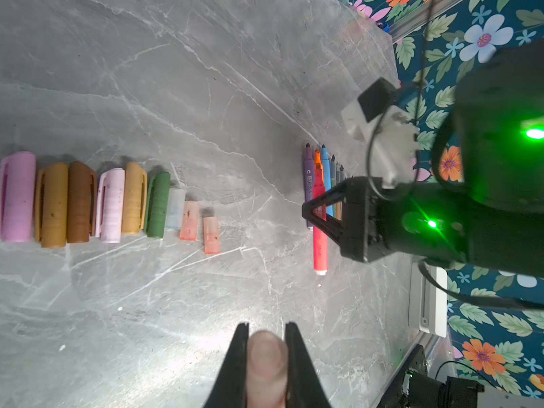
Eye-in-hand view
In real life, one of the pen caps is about 57 millimetres long.
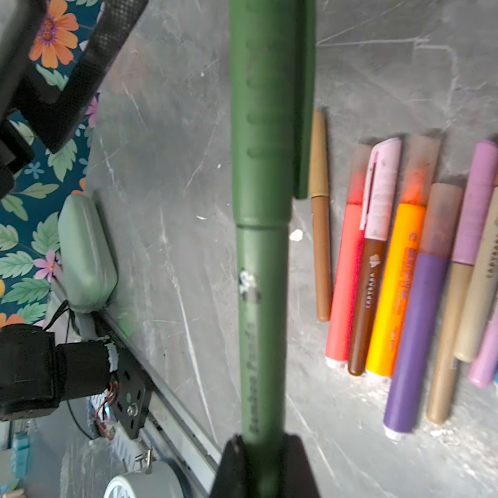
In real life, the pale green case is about 171 millimetres long.
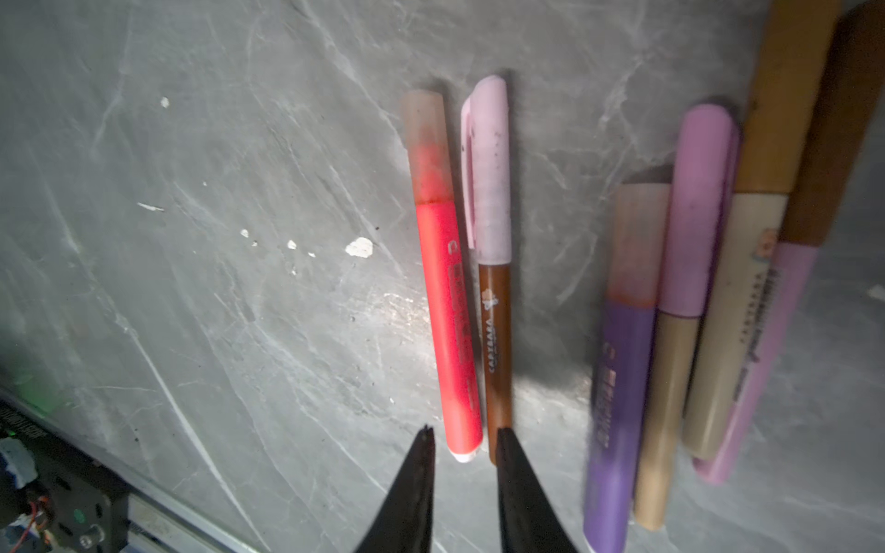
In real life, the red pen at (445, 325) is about 135 millimetres long.
